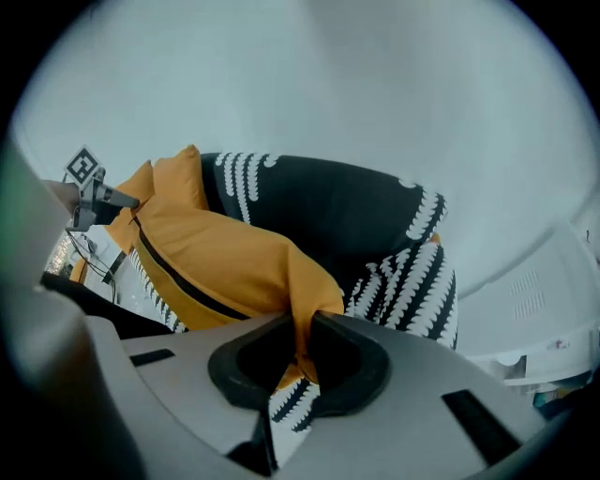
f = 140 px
**Guess how far the spot at 284,156 is from the lens. Report lengths in meters. Number only.**
0.417

**Which has the lower depth value, the spot at 396,176 or the spot at 391,265?**
spot at 396,176

**Is the camera closer to the spot at 325,232 than to the spot at 322,192?**
Nope.

**Give an estimate of the distance between the spot at 284,156 and the spot at 380,154. Report lengths in meters. Number only.**
0.286

